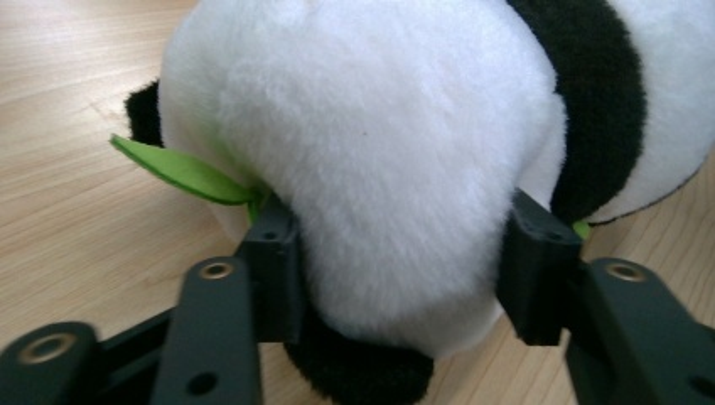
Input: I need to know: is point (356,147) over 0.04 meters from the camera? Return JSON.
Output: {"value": true}
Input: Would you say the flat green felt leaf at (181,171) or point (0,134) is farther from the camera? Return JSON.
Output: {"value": "point (0,134)"}
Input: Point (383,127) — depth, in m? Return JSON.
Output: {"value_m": 0.078}
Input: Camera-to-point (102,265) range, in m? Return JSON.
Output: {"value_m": 0.134}
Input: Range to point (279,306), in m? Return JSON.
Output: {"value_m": 0.075}
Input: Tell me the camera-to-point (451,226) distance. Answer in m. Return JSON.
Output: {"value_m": 0.078}
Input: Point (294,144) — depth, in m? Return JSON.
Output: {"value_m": 0.081}
